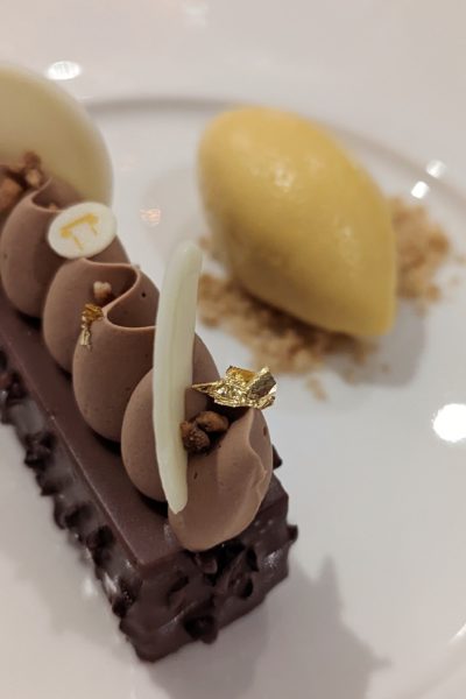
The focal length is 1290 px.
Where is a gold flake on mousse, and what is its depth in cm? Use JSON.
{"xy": [241, 388], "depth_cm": 19.1}
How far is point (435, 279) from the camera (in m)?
0.27
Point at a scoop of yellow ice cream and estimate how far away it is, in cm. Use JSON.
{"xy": [299, 219], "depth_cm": 25.3}
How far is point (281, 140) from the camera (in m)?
0.26
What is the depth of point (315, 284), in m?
0.25
